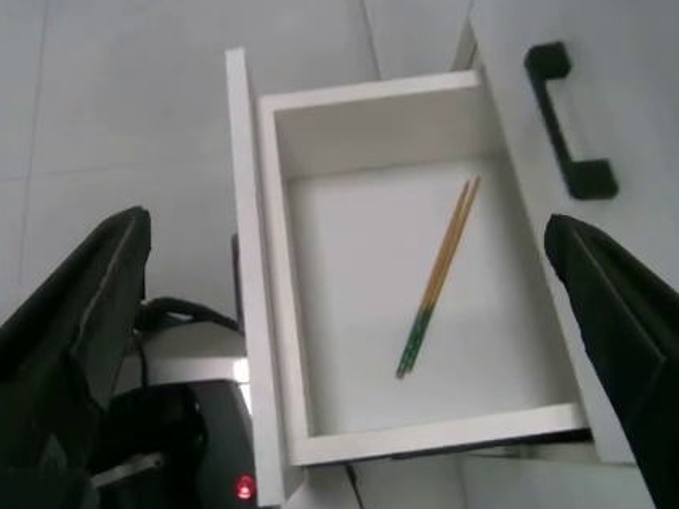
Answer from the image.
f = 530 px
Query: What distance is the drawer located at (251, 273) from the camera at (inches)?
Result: around 15.1 inches
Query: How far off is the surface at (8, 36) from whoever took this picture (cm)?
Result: around 113.7 centimeters
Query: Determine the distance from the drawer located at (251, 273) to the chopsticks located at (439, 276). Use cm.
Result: around 21.5 centimeters
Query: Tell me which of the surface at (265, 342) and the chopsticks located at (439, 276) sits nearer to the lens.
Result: the surface at (265, 342)
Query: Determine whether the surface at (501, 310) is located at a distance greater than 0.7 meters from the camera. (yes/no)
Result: no
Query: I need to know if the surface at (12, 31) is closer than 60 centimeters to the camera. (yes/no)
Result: no
